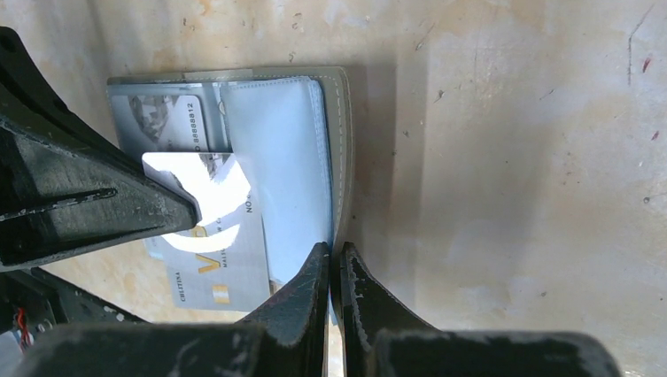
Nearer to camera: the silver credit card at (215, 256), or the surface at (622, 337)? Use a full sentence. Out of the silver credit card at (215, 256) and the surface at (622, 337), closest to the camera is the surface at (622, 337).
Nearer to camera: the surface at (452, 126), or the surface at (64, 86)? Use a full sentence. Out of the surface at (452, 126) and the surface at (64, 86), closest to the camera is the surface at (452, 126).
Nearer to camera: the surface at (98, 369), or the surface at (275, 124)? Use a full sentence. Out of the surface at (98, 369) and the surface at (275, 124), closest to the camera is the surface at (98, 369).
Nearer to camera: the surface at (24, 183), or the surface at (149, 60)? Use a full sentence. Out of the surface at (24, 183) and the surface at (149, 60), closest to the camera is the surface at (24, 183).
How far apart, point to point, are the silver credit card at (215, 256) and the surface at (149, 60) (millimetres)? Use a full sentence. The silver credit card at (215, 256) and the surface at (149, 60) sit about 103 mm from each other.
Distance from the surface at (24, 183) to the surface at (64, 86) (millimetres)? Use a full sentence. The surface at (24, 183) lies at a distance from the surface at (64, 86) of about 104 mm.
